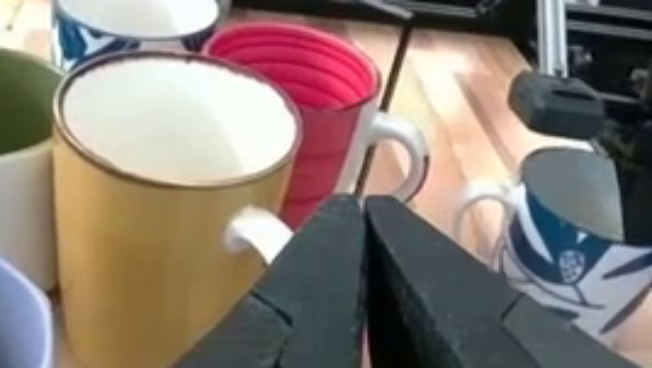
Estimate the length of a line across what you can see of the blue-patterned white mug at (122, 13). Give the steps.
True size ≈ 8.4 cm
Endpoints: (54, 23), (218, 1)
Size in pixels = √((218 - 54)² + (23 - 1)²) = 165 px
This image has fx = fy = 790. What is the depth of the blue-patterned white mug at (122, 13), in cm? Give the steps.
Distance = focal length · true size / size in pixels = 790 · 8.4 / 165 = 40.2 cm
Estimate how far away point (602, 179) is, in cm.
41.2
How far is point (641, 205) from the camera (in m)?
0.39
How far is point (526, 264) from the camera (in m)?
0.41
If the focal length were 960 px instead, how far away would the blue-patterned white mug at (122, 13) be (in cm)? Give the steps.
Distance = focal length · true size / size in pixels = 960 · 8.4 / 165 = 48.9 cm
